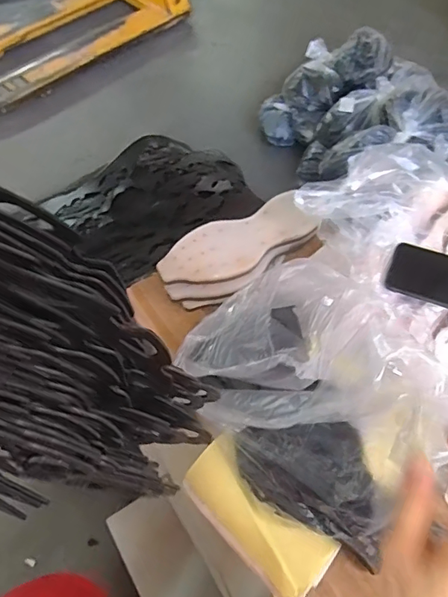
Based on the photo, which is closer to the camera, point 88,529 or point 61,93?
point 88,529

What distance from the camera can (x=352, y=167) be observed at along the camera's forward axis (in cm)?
70.8

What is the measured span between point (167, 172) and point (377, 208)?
2.688 ft

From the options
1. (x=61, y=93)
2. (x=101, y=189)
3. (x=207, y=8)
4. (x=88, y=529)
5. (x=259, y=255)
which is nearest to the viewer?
(x=259, y=255)

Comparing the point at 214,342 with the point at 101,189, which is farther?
the point at 101,189

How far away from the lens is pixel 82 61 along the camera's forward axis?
2.041 meters

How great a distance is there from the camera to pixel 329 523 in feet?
1.727

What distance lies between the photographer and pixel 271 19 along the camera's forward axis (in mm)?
2221

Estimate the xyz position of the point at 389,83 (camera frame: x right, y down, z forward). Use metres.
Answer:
(0.568, -0.740, 1.623)

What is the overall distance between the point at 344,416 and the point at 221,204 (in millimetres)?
984

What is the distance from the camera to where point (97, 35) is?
7.020ft

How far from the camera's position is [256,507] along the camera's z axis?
1.933 feet

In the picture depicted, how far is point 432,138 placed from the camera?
4.914 feet

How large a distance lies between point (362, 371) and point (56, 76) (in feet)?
6.841

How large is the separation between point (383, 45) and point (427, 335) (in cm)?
148.5

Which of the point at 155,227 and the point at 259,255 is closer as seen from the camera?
the point at 259,255

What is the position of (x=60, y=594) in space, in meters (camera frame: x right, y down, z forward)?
(-0.236, 0.429, 0.682)

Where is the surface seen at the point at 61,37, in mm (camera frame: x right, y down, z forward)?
(-735, -1182, 2137)

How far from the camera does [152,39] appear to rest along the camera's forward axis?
2.199 metres

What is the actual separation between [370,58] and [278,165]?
48.9 cm

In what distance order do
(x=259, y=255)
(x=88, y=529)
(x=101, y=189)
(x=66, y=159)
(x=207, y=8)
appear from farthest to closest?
(x=207, y=8) → (x=66, y=159) → (x=101, y=189) → (x=88, y=529) → (x=259, y=255)

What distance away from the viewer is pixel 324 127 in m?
1.695

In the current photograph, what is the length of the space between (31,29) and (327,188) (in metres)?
2.014
